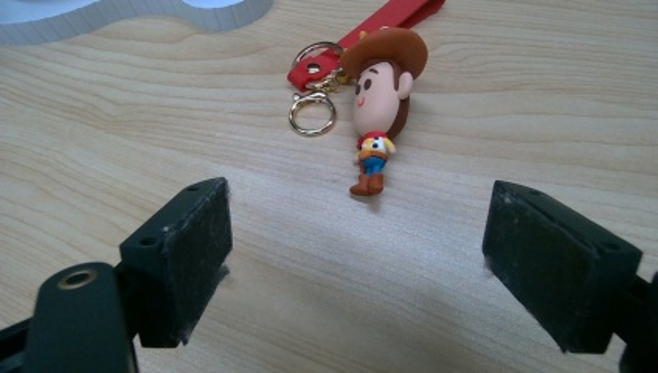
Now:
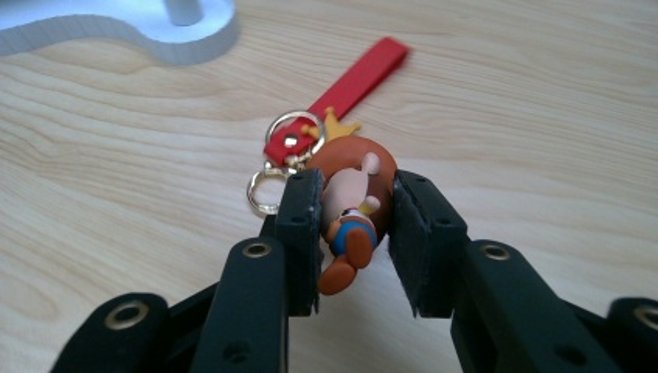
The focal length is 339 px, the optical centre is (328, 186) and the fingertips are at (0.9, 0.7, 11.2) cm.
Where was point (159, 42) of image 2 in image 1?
[201, 9]
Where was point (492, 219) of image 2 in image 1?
[536, 141]
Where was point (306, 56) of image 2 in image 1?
[338, 12]
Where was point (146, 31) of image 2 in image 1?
[188, 1]
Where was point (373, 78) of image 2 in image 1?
[411, 10]
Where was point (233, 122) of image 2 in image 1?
[274, 75]
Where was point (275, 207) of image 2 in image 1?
[316, 131]
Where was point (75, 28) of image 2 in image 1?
[126, 8]
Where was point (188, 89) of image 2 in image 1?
[230, 50]
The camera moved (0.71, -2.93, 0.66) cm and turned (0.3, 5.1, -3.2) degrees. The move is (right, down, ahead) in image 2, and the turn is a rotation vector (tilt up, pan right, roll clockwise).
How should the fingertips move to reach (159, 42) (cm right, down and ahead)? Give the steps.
Same point in image 1: (201, 9)
Lens distortion: small
Without the rotation = (201, 9) rotated by (-0.3, -5.1, 3.2) degrees = (176, -3)
Parallax in y = -3 - 42 = -45 px
Pixels from centre = -3 - 186 = -189 px
Depth = (focal length * move down - pixels from centre * move ahead) / parallax = (339 * (-2.93) - (-189) * 0.66) / (-45) = (-993.27 - (-124.74)) / (-45) = -868.53 / (-45) = 19.3 cm
Right of the camera ~ -9.8 cm
Down from the camera ~ -8.3 cm
Offset = (right, down, depth) - fingertips = (-9.8, -8.3, 19.3) - (0.9, 0.7, 11.2) = (-10.7, -9.0, 8.1) cm
Between the fingers? no
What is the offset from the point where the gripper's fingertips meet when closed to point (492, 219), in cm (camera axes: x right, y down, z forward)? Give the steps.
Same point in image 1: (536, 141)
Lens distortion: small
Without the rotation = (536, 141) rotated by (-0.3, -5.1, 3.2) degrees = (498, 155)
Parallax in y = 155 - 219 = -64 px
Pixels from centre = 155 - 186 = -31 px
Depth = (focal length * move down - pixels from centre * move ahead) / parallax = (339 * (-2.93) - (-31) * 0.66) / (-64) = (-993.27 - (-20.46)) / (-64) = -972.81 / (-64) = 15.2 cm
Right of the camera = (x - centre x) * depth / focal length = (492 - 328) * 15.2 / 339 = 7.4 cm
Down from the camera = (y - centre y) * depth / focal length = (219 - 186) * 15.2 / 339 = 1.5 cm
Offset = (right, down, depth) - fingertips = (7.4, 1.5, 15.2) - (0.9, 0.7, 11.2) = (6.5, 0.8, 4.0) cm
Between the fingers? no
